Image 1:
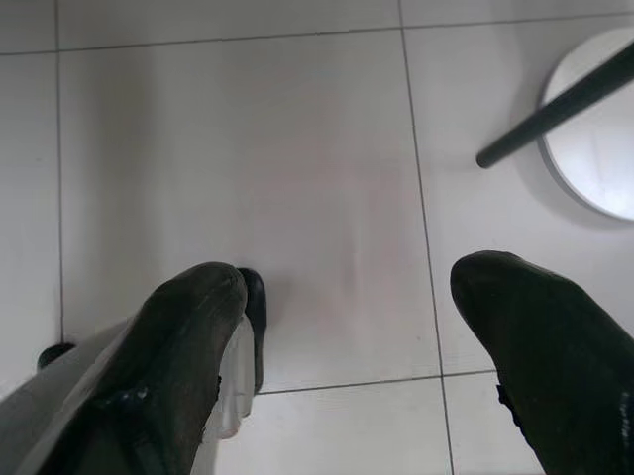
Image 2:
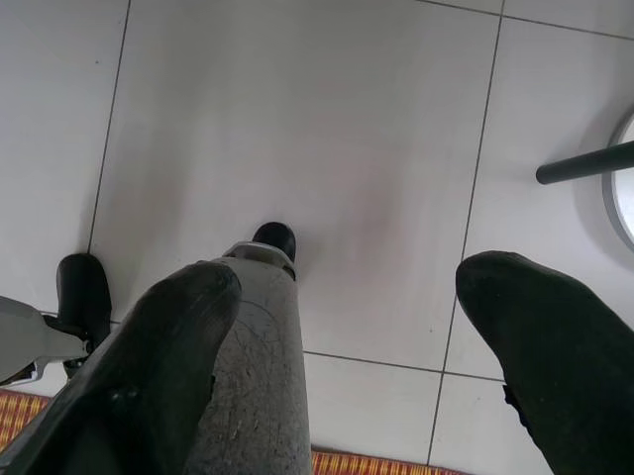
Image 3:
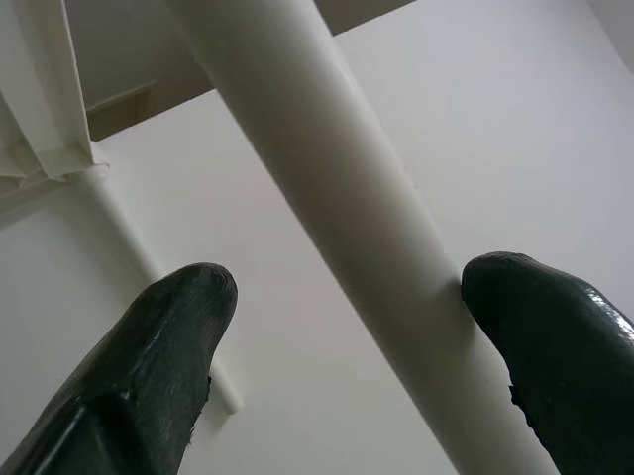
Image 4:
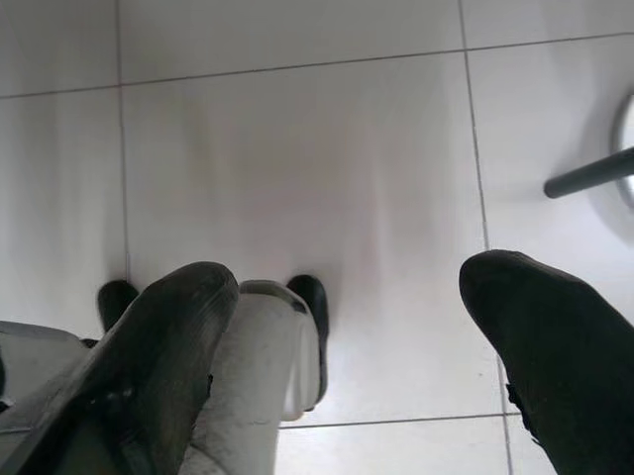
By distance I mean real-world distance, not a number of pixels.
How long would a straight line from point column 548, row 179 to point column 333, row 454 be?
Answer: 53.5 cm or so.
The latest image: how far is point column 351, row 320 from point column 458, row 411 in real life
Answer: Close to 21.1 cm.
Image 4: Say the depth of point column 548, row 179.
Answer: Looks like 61.0 cm.
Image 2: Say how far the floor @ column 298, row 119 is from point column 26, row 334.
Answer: Somewhere around 44.2 cm.
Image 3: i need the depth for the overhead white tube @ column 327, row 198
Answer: The overhead white tube @ column 327, row 198 sits about 8.2 cm away.
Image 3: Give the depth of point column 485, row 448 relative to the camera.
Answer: Approximately 9.3 cm.
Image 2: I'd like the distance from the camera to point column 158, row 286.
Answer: The depth is 7.8 cm.
